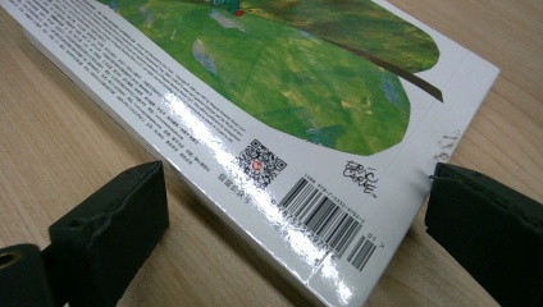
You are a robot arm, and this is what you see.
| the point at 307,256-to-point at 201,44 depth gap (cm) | 2.6 |
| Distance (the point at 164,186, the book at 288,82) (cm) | 5.5 |
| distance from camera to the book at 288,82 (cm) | 10.1 |
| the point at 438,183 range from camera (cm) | 7.8 |
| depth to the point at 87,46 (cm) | 11.4 |
